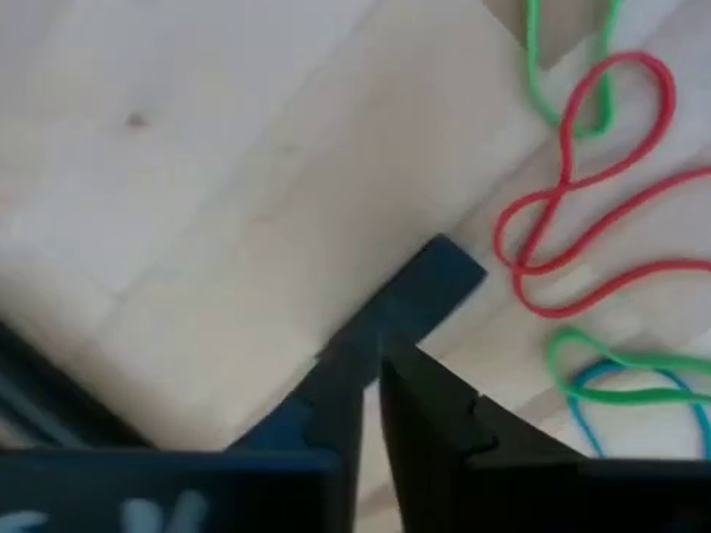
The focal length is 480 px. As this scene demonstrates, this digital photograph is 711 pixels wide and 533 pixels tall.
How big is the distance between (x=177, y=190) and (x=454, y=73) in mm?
92

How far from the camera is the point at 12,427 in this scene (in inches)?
6.87

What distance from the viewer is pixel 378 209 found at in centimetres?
15.1

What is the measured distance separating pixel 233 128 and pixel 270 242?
37 millimetres

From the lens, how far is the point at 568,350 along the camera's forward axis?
6.35 inches

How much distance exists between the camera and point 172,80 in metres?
0.142

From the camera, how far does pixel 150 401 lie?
180mm

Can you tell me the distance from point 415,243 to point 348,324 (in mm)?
36

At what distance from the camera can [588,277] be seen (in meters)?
0.153

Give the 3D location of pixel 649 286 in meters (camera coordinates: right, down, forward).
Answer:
(0.090, 0.006, 0.153)

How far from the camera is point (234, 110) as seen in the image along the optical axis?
144mm

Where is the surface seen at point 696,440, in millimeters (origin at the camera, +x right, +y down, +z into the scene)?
(115, 59, 169)

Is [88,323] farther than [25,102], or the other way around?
[88,323]

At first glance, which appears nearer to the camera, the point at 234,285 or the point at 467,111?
the point at 467,111

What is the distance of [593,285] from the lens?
0.154 m

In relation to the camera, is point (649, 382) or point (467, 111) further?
point (649, 382)

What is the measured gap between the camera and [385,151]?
145 mm

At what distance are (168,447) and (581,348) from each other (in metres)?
0.158

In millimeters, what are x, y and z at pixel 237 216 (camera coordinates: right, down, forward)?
(-39, -16, 154)

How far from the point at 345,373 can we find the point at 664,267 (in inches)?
4.66
